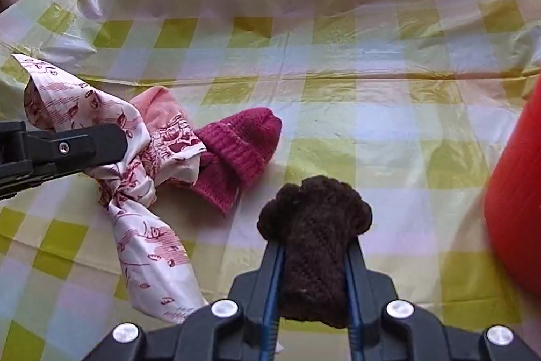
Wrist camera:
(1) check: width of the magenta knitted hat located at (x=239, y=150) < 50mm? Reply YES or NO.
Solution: NO
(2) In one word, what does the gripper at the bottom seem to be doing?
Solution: Grasping
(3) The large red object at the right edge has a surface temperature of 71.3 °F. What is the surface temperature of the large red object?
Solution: 71.3 °F
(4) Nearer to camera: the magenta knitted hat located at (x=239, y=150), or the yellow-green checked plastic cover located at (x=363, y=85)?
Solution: the magenta knitted hat
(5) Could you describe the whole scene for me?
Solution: A black gripper holds a dark brown knitted item above a shiny yellow-green and white checked cover. To the left, a magenta knitted item lies beside a knotted pale cloth with a reddish pattern, and another black gripper-like part reaches in from the edge. A large red object is partly visible on the right.
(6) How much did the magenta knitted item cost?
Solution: The photo doesn't show its price, so I can't tell.
